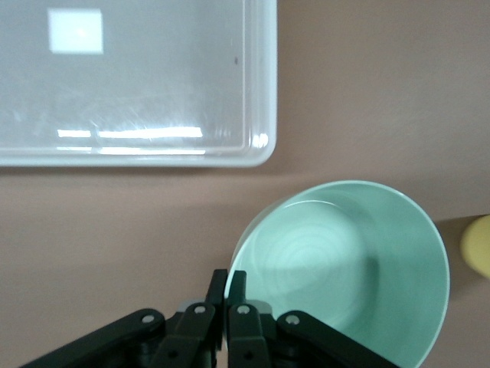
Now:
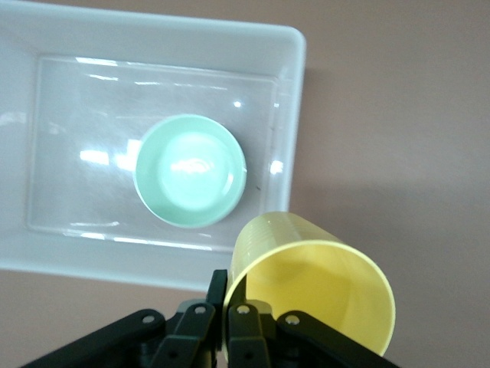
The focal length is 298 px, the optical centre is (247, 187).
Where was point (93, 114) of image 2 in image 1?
out of view
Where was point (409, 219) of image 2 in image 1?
[439, 87]
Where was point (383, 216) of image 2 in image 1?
[406, 86]
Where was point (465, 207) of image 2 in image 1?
out of view
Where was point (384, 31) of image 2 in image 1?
out of view
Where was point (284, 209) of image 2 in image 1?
[272, 33]
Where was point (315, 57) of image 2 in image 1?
out of view
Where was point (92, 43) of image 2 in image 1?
out of view
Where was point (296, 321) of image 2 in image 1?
on the gripper
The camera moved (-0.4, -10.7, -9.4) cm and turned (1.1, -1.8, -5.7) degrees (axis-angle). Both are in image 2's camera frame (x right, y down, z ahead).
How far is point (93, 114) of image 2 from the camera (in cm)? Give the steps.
In image 1: out of view, so can't triangulate
Depth by eye ~ 35.7 cm
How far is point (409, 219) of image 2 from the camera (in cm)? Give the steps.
In image 1: (439, 87)
Lens distortion: small
Corrected for the turn = (439, 87) rotated by (-1.1, 1.8, 5.7) degrees = (460, 112)
Shift in y = 112 - 219 = -107 px
Pixels from centre = 112 - 187 = -75 px
Depth = (focal length * move down - pixels from centre * move ahead) / shift = (298 * (-10.7) - (-75) * (-9.4)) / (-107) = (-3188.6 - 705) / (-107) = -3893.6 / (-107) = 36.4 cm
